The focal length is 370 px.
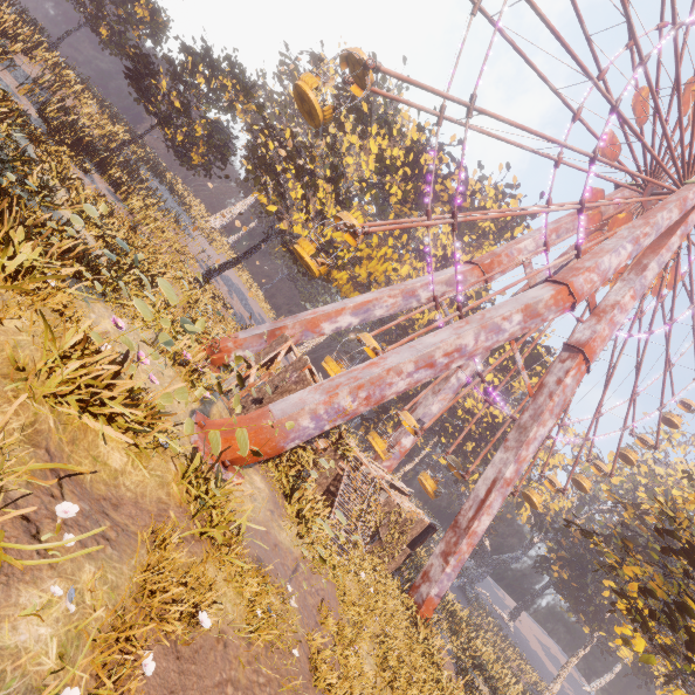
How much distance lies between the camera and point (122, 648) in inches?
180

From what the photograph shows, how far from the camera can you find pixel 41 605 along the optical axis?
3917mm

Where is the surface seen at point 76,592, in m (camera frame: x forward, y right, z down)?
(4.34, -3.08, 2.79)

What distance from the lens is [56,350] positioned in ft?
20.4

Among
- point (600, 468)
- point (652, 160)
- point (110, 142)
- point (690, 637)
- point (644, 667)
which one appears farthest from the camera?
point (644, 667)

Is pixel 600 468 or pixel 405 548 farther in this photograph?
pixel 600 468

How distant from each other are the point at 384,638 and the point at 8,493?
569 inches

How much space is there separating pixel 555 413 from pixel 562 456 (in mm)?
46745

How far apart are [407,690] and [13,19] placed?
4479cm

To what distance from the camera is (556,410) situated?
19.1 meters

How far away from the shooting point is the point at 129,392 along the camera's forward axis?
23.9 ft

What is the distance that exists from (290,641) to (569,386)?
1743 cm

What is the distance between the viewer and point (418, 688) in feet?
44.2

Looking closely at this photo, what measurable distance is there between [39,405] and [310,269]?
10697 mm

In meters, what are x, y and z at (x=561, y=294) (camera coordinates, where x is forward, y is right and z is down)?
(16.68, 9.65, -2.41)

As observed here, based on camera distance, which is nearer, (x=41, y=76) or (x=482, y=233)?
(x=41, y=76)

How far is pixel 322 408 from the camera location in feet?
41.5

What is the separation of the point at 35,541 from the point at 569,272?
20.3 m

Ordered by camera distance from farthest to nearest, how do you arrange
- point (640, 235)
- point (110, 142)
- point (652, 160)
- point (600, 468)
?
1. point (600, 468)
2. point (110, 142)
3. point (652, 160)
4. point (640, 235)

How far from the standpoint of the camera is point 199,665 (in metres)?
5.58

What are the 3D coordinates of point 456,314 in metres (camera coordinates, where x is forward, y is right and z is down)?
(18.00, 5.31, -1.62)

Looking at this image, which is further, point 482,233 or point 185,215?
point 482,233

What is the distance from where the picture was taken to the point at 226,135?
30855 millimetres
